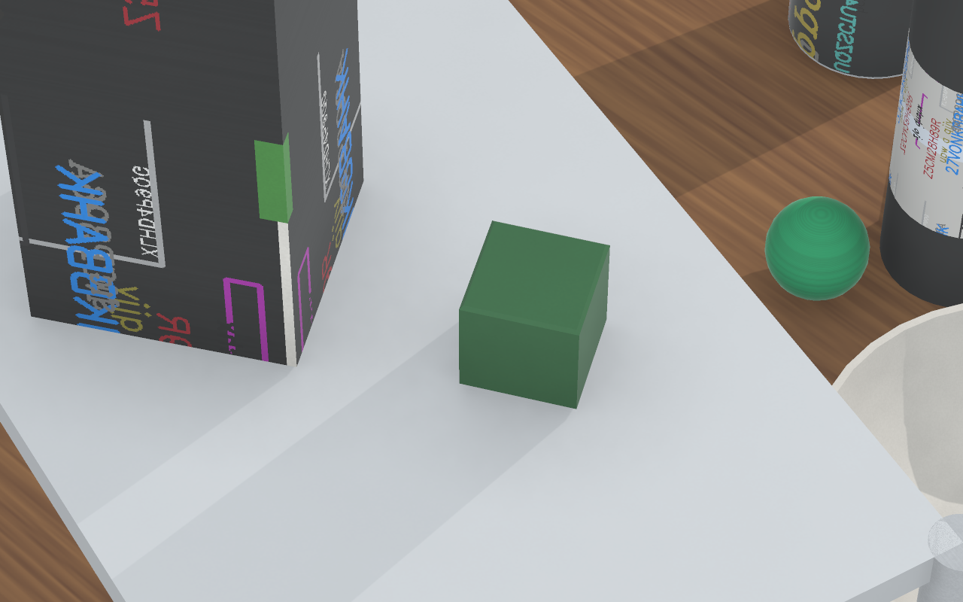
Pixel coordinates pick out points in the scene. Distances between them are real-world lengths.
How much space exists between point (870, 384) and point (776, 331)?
0.304m

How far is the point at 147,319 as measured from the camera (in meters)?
0.918

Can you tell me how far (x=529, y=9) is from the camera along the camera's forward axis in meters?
1.403

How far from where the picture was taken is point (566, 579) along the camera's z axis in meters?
0.873

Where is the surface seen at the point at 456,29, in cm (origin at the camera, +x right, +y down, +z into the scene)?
(-0.7, -8.0, 100.3)

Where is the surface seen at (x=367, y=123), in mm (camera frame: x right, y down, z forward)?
(-33, -51, 978)

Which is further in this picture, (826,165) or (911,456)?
(826,165)

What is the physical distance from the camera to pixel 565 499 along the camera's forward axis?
0.890 m

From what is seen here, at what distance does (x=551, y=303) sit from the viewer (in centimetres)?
89.1

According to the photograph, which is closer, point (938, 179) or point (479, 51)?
point (479, 51)

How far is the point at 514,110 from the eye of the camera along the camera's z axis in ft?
3.220

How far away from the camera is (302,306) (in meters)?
0.911

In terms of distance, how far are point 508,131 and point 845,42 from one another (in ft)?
1.348

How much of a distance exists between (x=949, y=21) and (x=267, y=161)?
40.8 cm

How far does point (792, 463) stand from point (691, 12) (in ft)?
1.736

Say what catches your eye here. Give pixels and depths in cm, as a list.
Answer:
- ball (817,248): 127.1 cm

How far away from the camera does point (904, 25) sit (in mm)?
1350

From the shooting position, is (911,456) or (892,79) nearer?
(911,456)
